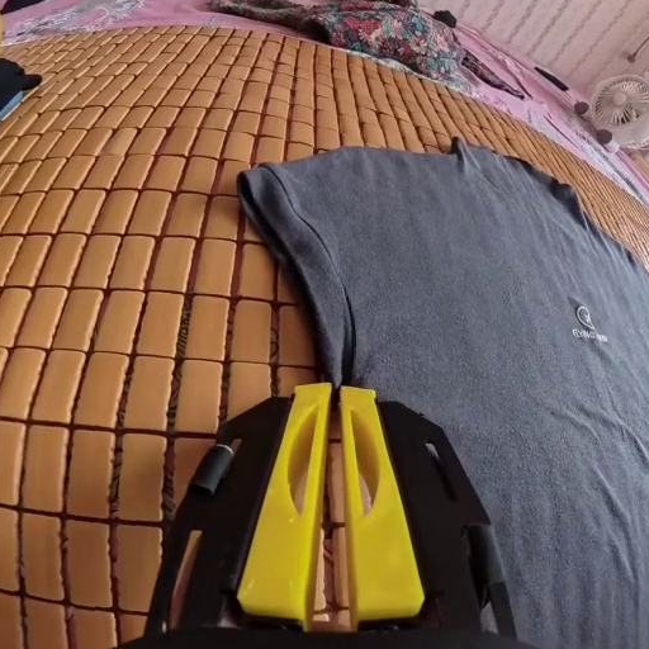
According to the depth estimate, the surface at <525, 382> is 241 mm from the camera.
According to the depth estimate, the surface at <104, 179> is 239 mm from the camera.
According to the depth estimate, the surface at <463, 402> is 216 mm from the camera.
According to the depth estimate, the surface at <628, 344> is 326 mm from the camera.
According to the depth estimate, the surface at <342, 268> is 245 mm from the camera.
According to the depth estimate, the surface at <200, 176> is 259 mm from the camera.
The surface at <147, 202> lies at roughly 235 mm from the camera.
